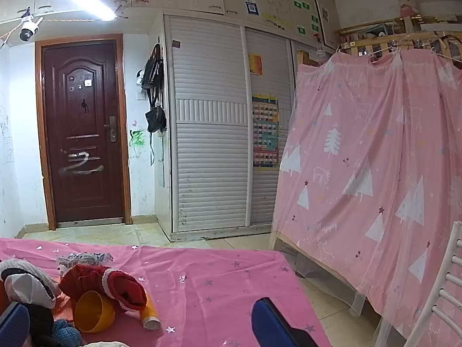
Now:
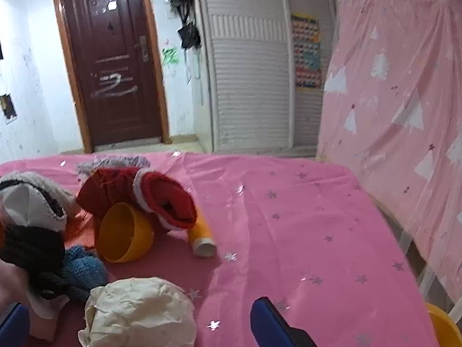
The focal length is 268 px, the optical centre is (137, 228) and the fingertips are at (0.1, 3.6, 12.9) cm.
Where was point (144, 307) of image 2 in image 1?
out of view
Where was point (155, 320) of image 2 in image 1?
out of view
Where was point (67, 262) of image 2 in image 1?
[55, 330]
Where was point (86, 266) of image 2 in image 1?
[69, 333]
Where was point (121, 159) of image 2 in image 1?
[92, 255]
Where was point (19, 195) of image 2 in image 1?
[24, 281]
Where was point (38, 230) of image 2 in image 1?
[37, 307]
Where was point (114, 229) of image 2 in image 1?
[86, 308]
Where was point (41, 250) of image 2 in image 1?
[39, 320]
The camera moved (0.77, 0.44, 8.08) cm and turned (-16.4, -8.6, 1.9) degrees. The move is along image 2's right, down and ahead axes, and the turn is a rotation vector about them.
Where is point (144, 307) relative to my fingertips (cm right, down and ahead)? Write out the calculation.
In image 1: out of view, so can't triangulate
Depth ≈ 11.5 cm
Right of the camera = (x - centre x) · depth / focal length = (144 - 137) · 11.5 / 268 = 0.3 cm
Down from the camera = (y - centre y) · depth / focal length = (307 - 228) · 11.5 / 268 = 3.4 cm
From the fingertips = (right, down, depth) - fingertips = (0.3, 3.4, 11.5) - (0.1, 3.6, 12.9) = (0.2, -0.2, -1.4) cm
Between the fingers? yes
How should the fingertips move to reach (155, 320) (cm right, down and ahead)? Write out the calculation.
In image 1: out of view, so can't triangulate
Depth ≈ 11.3 cm
Right of the camera = (x - centre x) · depth / focal length = (155 - 137) · 11.3 / 268 = 0.8 cm
Down from the camera = (y - centre y) · depth / focal length = (320 - 228) · 11.3 / 268 = 3.9 cm
From the fingertips = (right, down, depth) - fingertips = (0.8, 3.9, 11.3) - (0.1, 3.6, 12.9) = (0.7, 0.3, -1.6) cm
Between the fingers? yes
